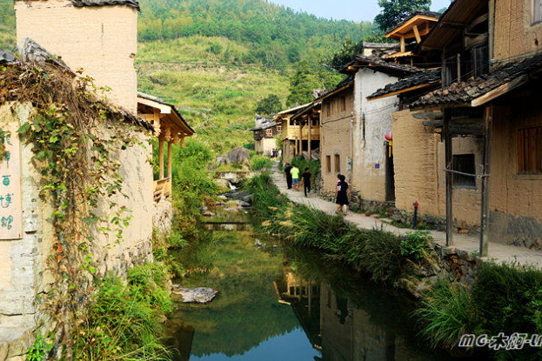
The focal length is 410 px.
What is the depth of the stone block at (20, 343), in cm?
367.2
